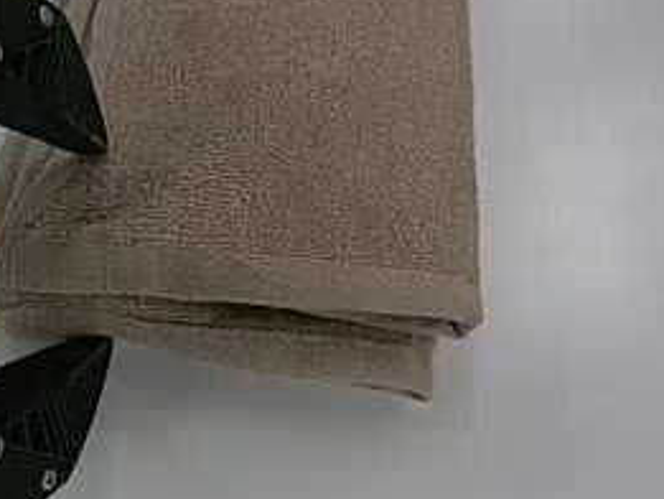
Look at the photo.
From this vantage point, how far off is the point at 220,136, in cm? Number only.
20.5
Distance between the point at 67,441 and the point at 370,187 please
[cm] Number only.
13.5
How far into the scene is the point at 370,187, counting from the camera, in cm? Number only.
21.6
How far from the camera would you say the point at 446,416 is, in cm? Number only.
21.1
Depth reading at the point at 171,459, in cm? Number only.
17.8
